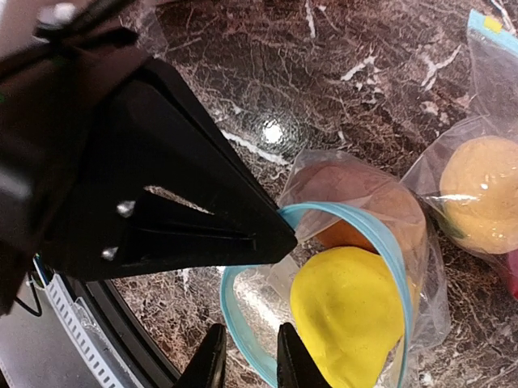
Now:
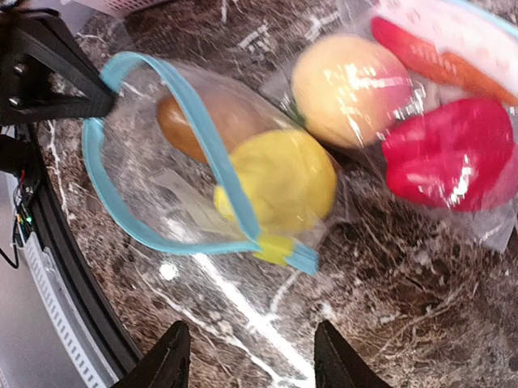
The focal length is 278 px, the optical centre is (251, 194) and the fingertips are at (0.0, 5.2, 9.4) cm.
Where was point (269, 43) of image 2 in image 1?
[379, 82]
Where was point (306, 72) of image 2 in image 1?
[463, 178]
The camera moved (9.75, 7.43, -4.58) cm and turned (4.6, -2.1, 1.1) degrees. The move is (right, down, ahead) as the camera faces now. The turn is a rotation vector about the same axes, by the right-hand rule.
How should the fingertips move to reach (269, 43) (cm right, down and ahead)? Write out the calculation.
In image 1: (379, 82)
Lens distortion: too large to triangulate
Estimated depth ≈ 25.3 cm
Right of the camera ≈ 1.8 cm
Down from the camera ≈ -15.4 cm
From the fingertips = (right, down, depth) − fingertips = (1.8, -15.4, 25.3) − (0.0, 5.2, 9.4) = (1.8, -20.6, 15.9) cm
Between the fingers? no
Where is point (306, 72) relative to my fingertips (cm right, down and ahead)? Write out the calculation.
In image 1: (463, 178)
Lens distortion: too large to triangulate
Estimated depth ≈ 16.1 cm
Right of the camera ≈ 3.5 cm
Down from the camera ≈ -7.7 cm
From the fingertips = (right, down, depth) − fingertips = (3.5, -7.7, 16.1) − (0.0, 5.2, 9.4) = (3.5, -12.9, 6.7) cm
Between the fingers? no
